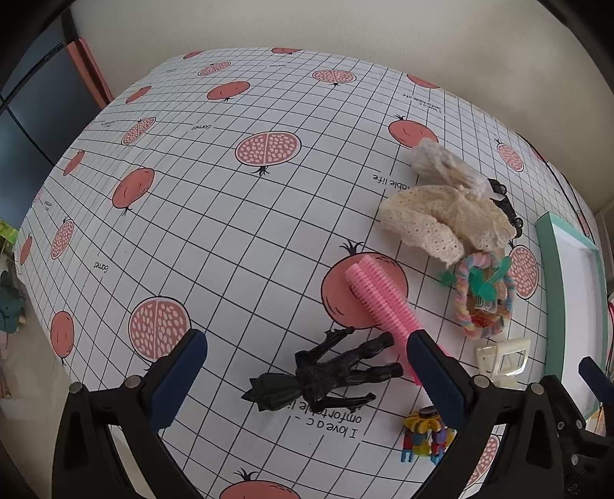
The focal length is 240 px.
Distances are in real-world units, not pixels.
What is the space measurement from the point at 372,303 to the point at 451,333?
8.4 cm

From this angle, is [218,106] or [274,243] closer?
[274,243]

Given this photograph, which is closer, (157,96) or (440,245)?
(440,245)

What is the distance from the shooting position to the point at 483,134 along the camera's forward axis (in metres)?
0.260

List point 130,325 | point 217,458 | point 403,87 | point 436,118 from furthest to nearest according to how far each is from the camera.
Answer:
point 403,87 → point 436,118 → point 130,325 → point 217,458

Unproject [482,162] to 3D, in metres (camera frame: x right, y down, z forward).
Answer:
(0.242, -0.141, 0.235)

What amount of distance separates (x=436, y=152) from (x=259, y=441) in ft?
0.915

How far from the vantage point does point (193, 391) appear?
15.4cm

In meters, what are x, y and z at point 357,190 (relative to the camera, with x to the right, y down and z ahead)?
(0.048, -0.070, 0.213)

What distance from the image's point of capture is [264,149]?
234mm

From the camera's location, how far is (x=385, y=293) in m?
0.156

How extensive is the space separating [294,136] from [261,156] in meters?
0.047

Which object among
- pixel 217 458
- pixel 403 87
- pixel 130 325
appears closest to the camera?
pixel 217 458

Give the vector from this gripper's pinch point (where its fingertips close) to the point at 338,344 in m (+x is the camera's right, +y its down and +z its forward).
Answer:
(0.024, 0.025, 0.037)

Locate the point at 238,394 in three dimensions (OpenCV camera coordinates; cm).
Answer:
(-5.1, 9.8, 15.4)

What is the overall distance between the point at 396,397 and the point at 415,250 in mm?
124

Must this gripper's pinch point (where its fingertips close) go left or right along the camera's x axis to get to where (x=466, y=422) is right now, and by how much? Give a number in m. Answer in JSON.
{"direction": "right", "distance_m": 0.048}

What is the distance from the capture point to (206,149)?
0.238 meters

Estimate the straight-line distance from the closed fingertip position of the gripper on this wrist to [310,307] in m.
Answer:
0.047

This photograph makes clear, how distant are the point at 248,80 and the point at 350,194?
11.47 inches

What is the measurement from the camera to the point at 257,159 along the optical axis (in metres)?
0.229

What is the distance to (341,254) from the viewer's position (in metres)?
0.191

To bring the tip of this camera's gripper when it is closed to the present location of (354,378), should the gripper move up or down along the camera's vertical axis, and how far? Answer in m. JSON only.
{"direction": "down", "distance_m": 0.039}

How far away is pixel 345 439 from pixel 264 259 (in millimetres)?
159

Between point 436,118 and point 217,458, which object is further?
point 436,118

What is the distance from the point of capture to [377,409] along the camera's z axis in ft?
0.489

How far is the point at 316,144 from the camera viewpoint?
0.235 metres
